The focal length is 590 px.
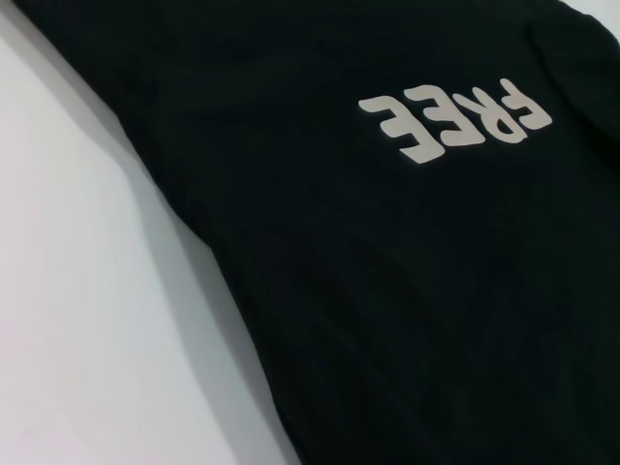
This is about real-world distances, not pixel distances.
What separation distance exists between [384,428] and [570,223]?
19.4cm

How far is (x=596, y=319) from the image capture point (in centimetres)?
29.7

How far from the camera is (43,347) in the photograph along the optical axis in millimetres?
201

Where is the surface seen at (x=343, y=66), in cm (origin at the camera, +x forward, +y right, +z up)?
(36.4, 2.4, 10.5)

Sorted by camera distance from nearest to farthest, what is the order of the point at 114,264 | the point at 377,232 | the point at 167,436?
the point at 167,436 → the point at 114,264 → the point at 377,232

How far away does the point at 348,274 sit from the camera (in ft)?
0.838

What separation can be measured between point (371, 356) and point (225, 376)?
58 millimetres

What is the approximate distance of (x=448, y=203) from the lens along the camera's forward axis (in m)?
0.314

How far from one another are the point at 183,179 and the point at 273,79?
0.100 m

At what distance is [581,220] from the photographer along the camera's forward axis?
13.69 inches

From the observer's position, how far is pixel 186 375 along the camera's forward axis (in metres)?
0.211

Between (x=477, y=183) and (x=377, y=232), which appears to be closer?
(x=377, y=232)

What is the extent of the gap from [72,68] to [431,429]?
23.4 cm

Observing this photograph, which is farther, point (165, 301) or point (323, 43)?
point (323, 43)

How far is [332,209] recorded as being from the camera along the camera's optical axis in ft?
0.916

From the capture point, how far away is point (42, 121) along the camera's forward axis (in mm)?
263

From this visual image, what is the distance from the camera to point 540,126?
0.402 m

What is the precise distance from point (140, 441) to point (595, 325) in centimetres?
22.1

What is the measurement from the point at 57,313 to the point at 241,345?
0.220 feet

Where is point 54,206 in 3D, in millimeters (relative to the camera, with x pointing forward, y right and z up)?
(238, -99, 12)

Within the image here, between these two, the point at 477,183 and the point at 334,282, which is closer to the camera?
the point at 334,282

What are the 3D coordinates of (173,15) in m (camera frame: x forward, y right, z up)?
(0.336, -0.073, 0.125)

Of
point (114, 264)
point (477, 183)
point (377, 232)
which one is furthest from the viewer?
point (477, 183)
